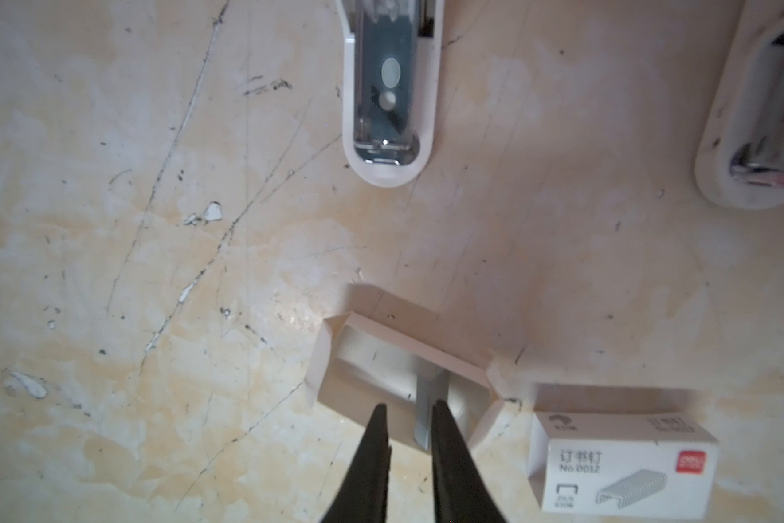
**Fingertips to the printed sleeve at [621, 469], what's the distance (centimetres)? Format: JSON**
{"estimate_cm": 7.5}

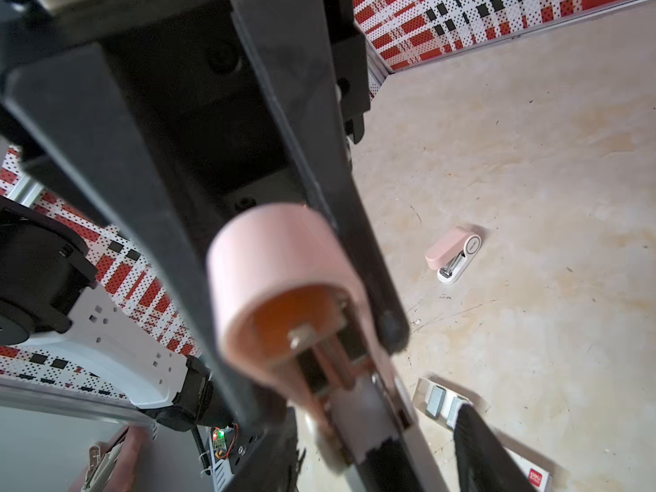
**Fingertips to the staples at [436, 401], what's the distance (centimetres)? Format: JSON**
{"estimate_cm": 23.9}

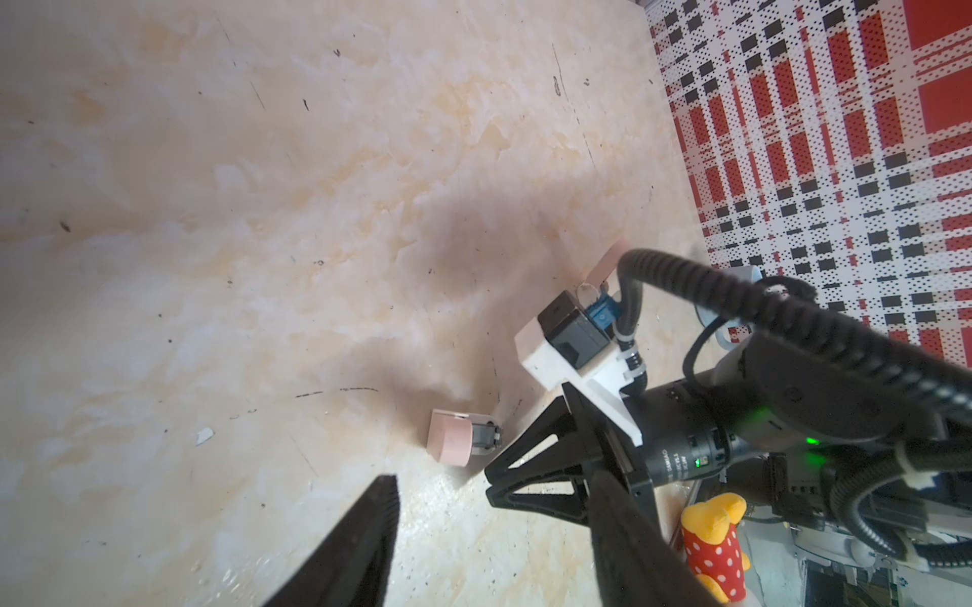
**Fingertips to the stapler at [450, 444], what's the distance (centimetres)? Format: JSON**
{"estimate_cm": 13.8}

